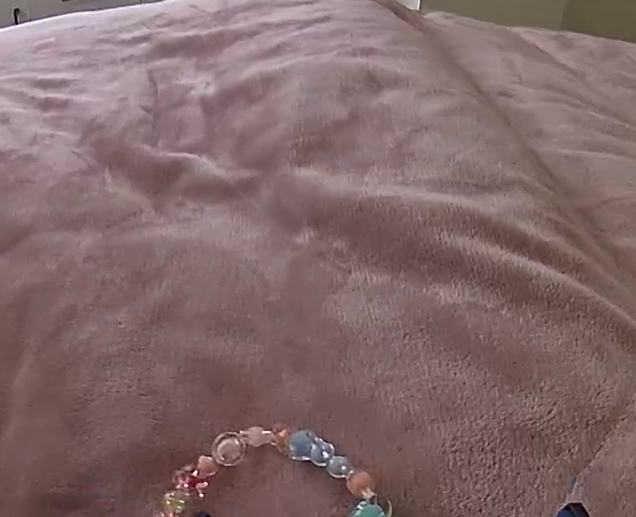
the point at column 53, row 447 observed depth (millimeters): 200
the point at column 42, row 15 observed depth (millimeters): 1475
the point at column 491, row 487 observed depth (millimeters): 152
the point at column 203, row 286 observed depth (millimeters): 264
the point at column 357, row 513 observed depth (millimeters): 156
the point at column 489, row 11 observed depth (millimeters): 1283
